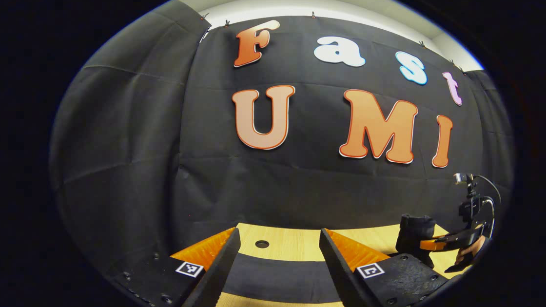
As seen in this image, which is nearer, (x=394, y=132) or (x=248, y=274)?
(x=248, y=274)

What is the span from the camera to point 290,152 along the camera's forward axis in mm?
644

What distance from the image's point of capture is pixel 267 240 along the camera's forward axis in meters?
0.540

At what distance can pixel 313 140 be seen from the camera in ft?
2.004

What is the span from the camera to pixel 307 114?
0.607m

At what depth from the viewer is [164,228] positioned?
0.511m

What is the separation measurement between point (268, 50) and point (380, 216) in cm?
105.6

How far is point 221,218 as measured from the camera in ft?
2.342

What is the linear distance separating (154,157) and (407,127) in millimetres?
1084

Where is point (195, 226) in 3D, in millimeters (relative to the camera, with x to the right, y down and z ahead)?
(-422, 427, 671)

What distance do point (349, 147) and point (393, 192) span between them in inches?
12.20

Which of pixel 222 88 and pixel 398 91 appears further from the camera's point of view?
pixel 222 88

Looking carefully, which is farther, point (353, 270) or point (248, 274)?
point (248, 274)

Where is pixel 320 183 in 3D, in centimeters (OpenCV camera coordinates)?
(19.6, 14.0, 61.7)

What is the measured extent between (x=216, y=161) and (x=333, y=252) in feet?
2.302

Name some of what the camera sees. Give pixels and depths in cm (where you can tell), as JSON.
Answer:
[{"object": "raised cuffs", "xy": [414, 230]}, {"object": "jeans", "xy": [276, 281], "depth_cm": 30.2}]

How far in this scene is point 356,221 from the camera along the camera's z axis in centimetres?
58.1

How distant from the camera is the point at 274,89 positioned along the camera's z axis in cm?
63.3
